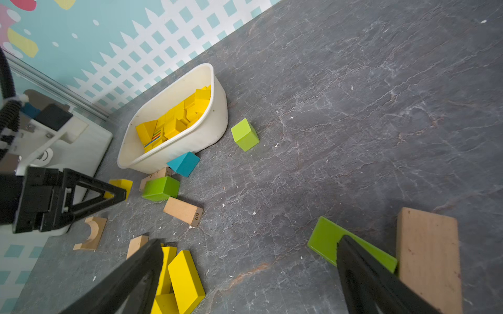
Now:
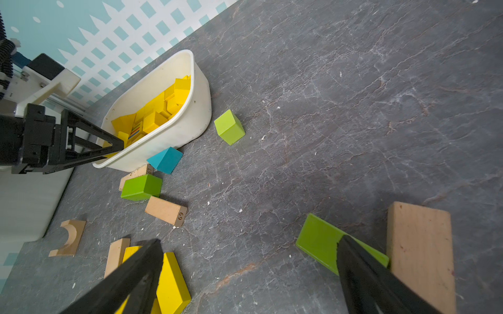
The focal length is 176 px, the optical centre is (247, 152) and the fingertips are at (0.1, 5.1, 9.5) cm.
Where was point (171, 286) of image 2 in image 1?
[187, 281]
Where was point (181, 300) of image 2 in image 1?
[196, 294]
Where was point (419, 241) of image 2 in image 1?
[426, 245]
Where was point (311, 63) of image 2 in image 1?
[324, 77]
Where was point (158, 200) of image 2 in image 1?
[176, 200]
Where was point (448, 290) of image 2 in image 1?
[454, 292]
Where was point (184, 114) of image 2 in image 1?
[204, 122]
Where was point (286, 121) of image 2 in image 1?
[299, 130]
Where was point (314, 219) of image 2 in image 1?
[326, 222]
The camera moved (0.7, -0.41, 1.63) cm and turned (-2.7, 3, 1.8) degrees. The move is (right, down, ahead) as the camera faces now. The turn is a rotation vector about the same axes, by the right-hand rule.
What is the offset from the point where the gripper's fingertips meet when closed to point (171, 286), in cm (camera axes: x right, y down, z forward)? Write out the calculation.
Match in image 1: (187, 281)
Lens distortion: small
Corrected for the turn = (187, 281) rotated by (2.7, -3, -1.8) degrees = (183, 273)
Parallax in y = 273 - 286 = -13 px
Pixels from centre = 273 - 152 = 121 px
Depth = (focal length * move down - pixels from centre * move ahead) / parallax = (176 * (-0.41) - 121 * 1.63) / (-13) = (-72.16 - 197.23) / (-13) = -269.39 / (-13) = 20.7 cm
Right of the camera: about -9.0 cm
Down from the camera: about 14.8 cm
Offset = (right, down, depth) - fingertips = (-9.0, 14.8, 20.7) - (0.1, 5.1, 9.5) = (-9.1, 9.7, 11.2) cm
Between the fingers? no
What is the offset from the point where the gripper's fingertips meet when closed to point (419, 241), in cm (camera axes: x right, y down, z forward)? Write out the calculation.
Match in image 1: (426, 245)
Lens distortion: small
Corrected for the turn = (426, 245) rotated by (2.7, -3, -1.8) degrees = (407, 225)
Parallax in y = 225 - 241 = -16 px
Pixels from centre = 225 - 152 = 73 px
Depth = (focal length * move down - pixels from centre * move ahead) / parallax = (176 * (-0.41) - 73 * 1.63) / (-16) = (-72.16 - 118.99) / (-16) = -191.15 / (-16) = 11.9 cm
Right of the camera: about 11.7 cm
Down from the camera: about 5.7 cm
Offset = (right, down, depth) - fingertips = (11.7, 5.7, 11.9) - (0.1, 5.1, 9.5) = (11.6, 0.6, 2.4) cm
Between the fingers? no
